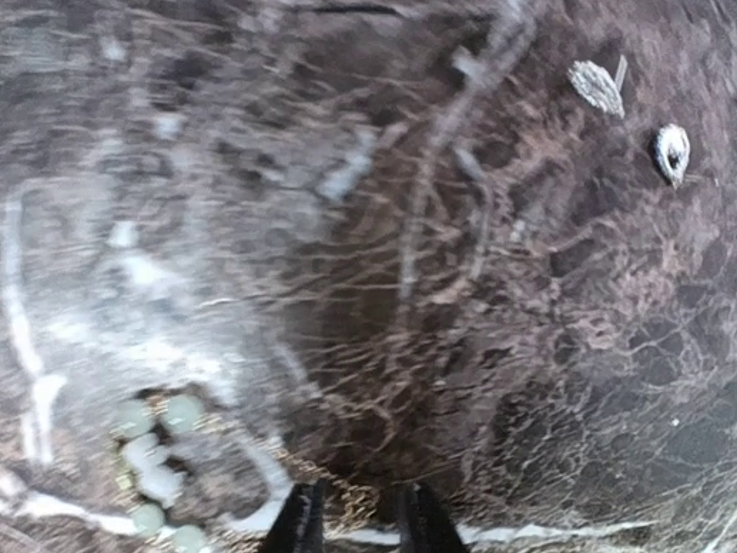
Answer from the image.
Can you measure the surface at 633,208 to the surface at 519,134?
30 mm
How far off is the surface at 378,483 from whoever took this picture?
105 mm
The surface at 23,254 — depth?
93 mm
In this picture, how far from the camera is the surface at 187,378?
99 mm
